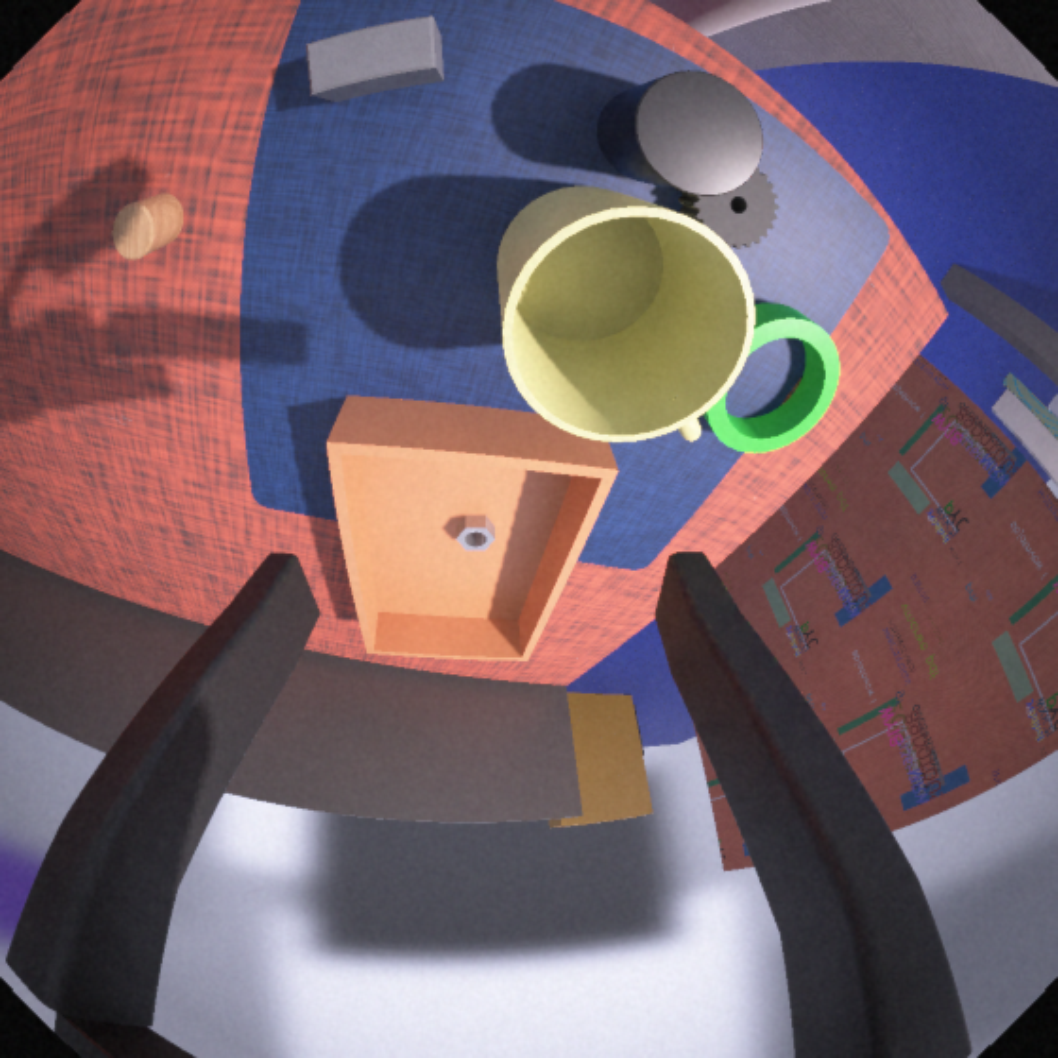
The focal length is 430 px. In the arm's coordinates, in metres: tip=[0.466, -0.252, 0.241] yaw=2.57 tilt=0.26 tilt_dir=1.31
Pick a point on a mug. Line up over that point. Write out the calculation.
Mug: pixel (620, 314)
Going straight down, the gripper lands at: (479, 324)
Offset right in the picture ~ 0.076 m
Offset up in the picture ~ 0.006 m
Picture right, in the arm's axes = (cos(yaw), sin(yaw)) = (cos(2.57), sin(2.57)) = (-0.841, 0.541)
Picture up, in the arm's axes = (-sin(yaw), cos(yaw)) = (-0.541, -0.841)
Move = offset right * picture right + offset up * picture up = 0.076 * (-0.841, 0.541) + 0.006 * (-0.541, -0.841) = (-0.067, 0.036) m
Goal = tip + move = (0.466, -0.252) + (-0.067, 0.036) = (0.399, -0.216) m
Distance to move = sqrt((-0.067)**2 + 0.036**2) = 0.076 m
Lined up before moving (within 0.02 m)? 0.076 >= 0.02, so no
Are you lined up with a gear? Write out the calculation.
Gear: pixel (743, 216)
Going straight down, the gripper lands at: (479, 324)
Offset right in the picture ~ 0.130 m
Offset up in the picture ~ 0.072 m
Picture right, in the arm's axes = (cos(yaw), sin(yaw)) = (cos(2.57), sin(2.57)) = (-0.841, 0.541)
Picture up, in the arm's axes = (-sin(yaw), cos(yaw)) = (-0.541, -0.841)
Move = offset right * picture right + offset up * picture up = 0.130 * (-0.841, 0.541) + 0.072 * (-0.541, -0.841) = (-0.148, 0.010) m
Goal = tip + move = (0.466, -0.252) + (-0.148, 0.010) = (0.318, -0.242) m
Distance to move = sqrt((-0.148)**2 + 0.010**2) = 0.148 m
Lined up (within 0.02 m)? 0.148 >= 0.02, so no
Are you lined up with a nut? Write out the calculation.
Nut: pixel (475, 524)
Going straight down, the gripper lands at: (479, 324)
Offset right in the picture ~ -0.016 m
Offset up in the picture ~ -0.145 m
Picture right, in the arm's axes = (cos(yaw), sin(yaw)) = (cos(2.57), sin(2.57)) = (-0.841, 0.541)
Picture up, in the arm's axes = (-sin(yaw), cos(yaw)) = (-0.541, -0.841)
Move = offset right * picture right + offset up * picture up = -0.016 * (-0.841, 0.541) + (-0.145) * (-0.541, -0.841) = (0.092, 0.113) m
Goal = tip + move = (0.466, -0.252) + (0.092, 0.113) = (0.558, -0.139) m
Distance to move = sqrt(0.092**2 + 0.113**2) = 0.146 m
Lined up (within 0.02 m)? 0.146 >= 0.02, so no
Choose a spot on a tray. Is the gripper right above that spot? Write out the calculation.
Tray: pixel (427, 512)
Going straight down, the gripper lands at: (479, 324)
Offset right in the picture ~ -0.051 m
Offset up in the picture ~ -0.139 m
Picture right, in the arm's axes = (cos(yaw), sin(yaw)) = (cos(2.57), sin(2.57)) = (-0.841, 0.541)
Picture up, in the arm's axes = (-sin(yaw), cos(yaw)) = (-0.541, -0.841)
Move = offset right * picture right + offset up * picture up = -0.051 * (-0.841, 0.541) + (-0.139) * (-0.541, -0.841) = (0.118, 0.089) m
Goal = tip + move = (0.466, -0.252) + (0.118, 0.089) = (0.584, -0.163) m
Distance to move = sqrt(0.118**2 + 0.089**2) = 0.148 m
Lined up (within 0.02 m)? 0.148 >= 0.02, so no
